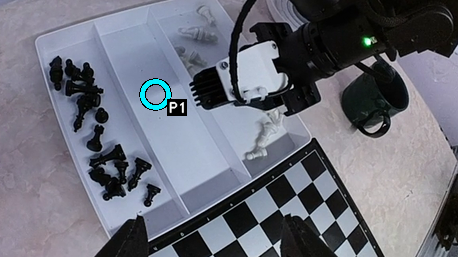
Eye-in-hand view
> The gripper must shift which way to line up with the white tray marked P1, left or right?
Left
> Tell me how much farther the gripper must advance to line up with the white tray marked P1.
24.5 cm
